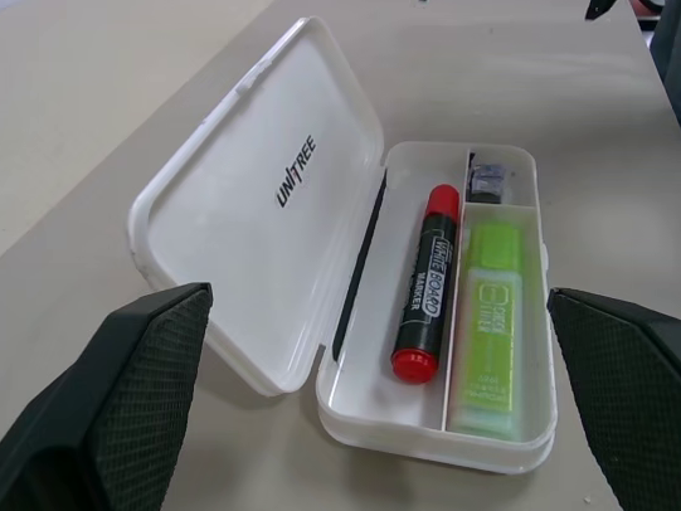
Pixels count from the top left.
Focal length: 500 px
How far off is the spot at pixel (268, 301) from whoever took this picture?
187 mm.
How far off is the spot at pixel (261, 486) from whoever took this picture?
180 mm.
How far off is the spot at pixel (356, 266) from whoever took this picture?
245 mm.
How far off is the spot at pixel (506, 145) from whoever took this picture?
302 mm.
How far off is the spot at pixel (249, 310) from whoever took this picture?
176 mm.
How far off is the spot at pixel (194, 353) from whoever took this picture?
94 mm.
